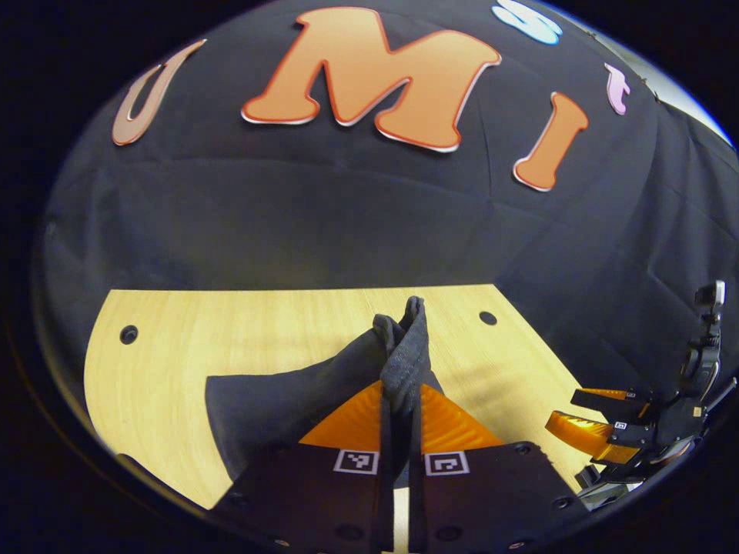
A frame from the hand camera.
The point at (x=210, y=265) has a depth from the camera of 19 in.
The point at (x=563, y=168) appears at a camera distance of 16 in.
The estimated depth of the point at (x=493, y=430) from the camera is 13 in.
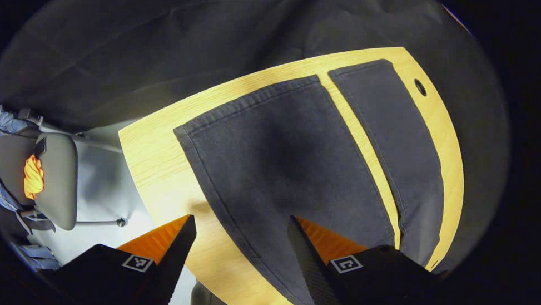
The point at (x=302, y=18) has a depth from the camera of 21 in.
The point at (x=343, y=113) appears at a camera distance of 10 in.
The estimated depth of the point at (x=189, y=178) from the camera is 8 in.
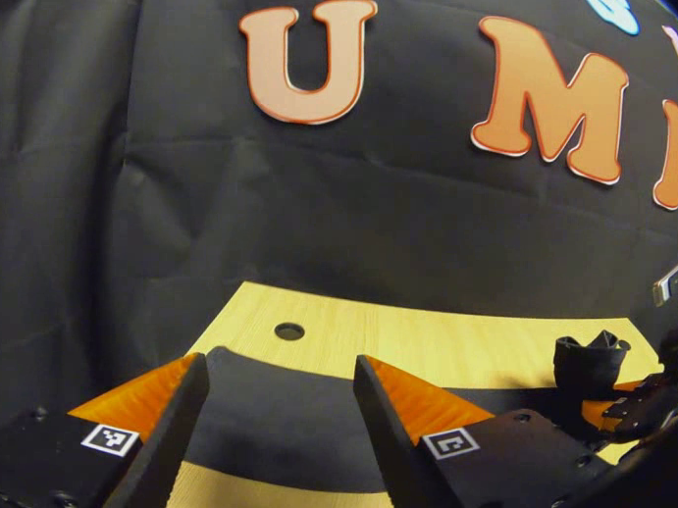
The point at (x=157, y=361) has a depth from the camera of 31 in.
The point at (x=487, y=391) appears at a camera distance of 19 in.
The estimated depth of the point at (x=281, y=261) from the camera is 30 in.
